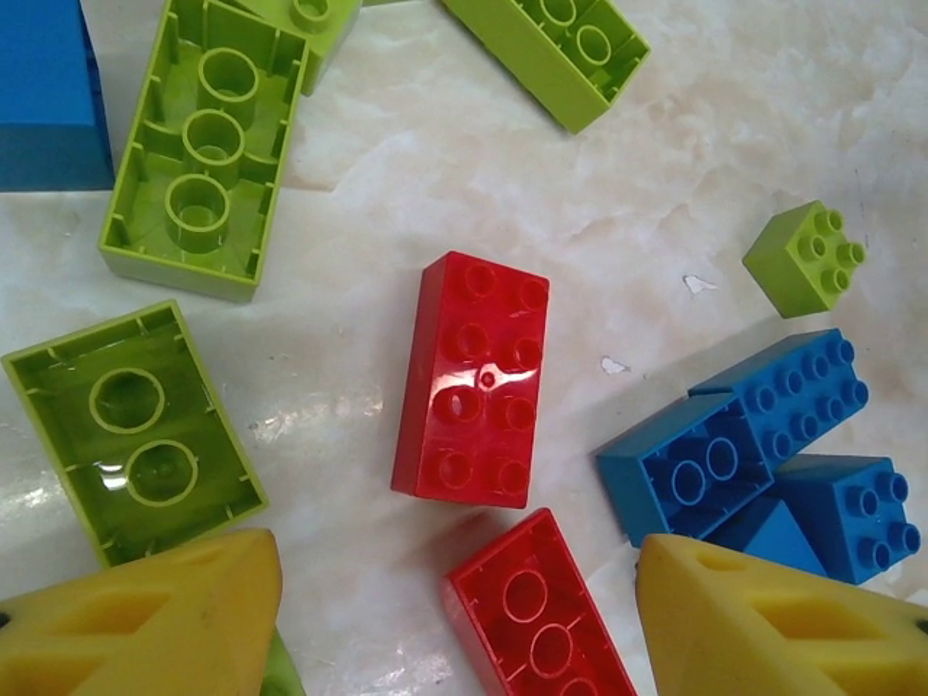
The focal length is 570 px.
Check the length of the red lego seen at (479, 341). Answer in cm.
Around 6.2 centimeters, longest side.

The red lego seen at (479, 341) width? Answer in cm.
Roughly 3.5 centimeters.

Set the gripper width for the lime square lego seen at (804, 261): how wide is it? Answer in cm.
Probably around 3.6 centimeters.

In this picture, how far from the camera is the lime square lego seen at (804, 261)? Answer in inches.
8.2 inches, roughly.

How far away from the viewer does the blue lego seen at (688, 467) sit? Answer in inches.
About 6.7 inches.

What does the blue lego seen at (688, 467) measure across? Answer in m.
My estimate is 0.051 meters.

